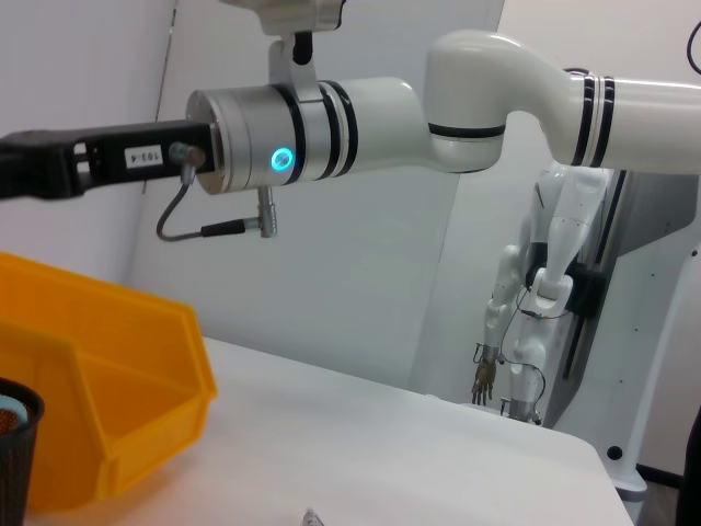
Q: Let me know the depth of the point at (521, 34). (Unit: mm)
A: Somewhere near 2470 millimeters.
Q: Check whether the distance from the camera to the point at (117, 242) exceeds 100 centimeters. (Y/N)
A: N
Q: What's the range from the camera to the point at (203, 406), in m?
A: The point at (203, 406) sits about 0.507 meters away.
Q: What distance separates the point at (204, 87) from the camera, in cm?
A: Maybe 85.9 centimeters.
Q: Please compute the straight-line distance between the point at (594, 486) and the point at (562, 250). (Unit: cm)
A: Straight line: 125.4 centimeters.
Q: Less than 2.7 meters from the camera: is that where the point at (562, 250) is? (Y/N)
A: Y
